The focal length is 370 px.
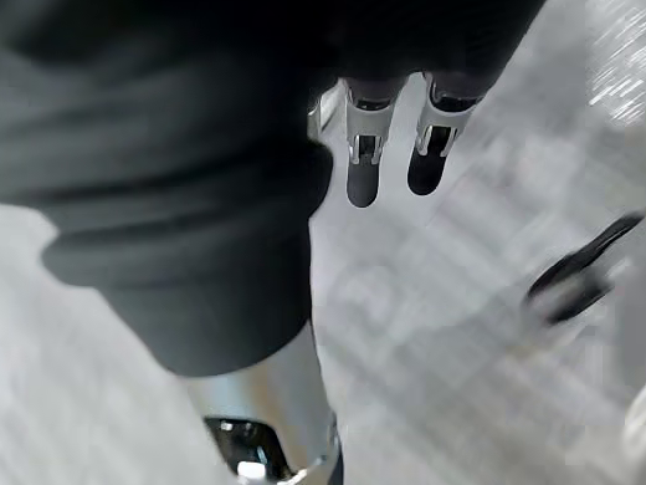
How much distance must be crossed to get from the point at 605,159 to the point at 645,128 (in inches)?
2.20

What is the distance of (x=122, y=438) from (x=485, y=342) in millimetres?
673

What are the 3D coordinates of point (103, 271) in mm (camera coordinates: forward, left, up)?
(65, 37, -5)

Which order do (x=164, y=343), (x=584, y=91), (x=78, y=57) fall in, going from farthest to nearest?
(x=584, y=91), (x=164, y=343), (x=78, y=57)

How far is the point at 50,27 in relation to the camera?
0.146ft

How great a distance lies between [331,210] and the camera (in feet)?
1.883

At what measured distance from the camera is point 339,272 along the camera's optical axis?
0.564 meters

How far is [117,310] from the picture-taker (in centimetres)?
7.5

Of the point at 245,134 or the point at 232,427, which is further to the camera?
the point at 232,427

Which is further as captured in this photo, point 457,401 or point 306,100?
point 457,401

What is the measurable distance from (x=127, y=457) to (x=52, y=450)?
212mm

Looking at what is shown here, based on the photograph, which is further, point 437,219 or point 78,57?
point 437,219

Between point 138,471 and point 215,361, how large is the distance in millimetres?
797

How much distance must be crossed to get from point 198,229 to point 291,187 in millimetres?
17

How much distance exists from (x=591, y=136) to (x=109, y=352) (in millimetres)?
854

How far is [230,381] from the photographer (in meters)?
0.081

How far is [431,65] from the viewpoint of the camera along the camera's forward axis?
0.079 metres

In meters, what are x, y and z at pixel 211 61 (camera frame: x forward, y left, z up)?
(0.050, 0.014, 0.023)

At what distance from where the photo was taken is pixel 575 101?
48.0 centimetres

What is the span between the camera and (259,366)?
82 millimetres

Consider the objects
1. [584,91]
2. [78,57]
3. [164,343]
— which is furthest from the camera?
[584,91]

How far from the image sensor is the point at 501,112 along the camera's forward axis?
1.670 ft

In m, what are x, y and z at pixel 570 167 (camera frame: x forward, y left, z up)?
(0.472, -0.312, 0.095)
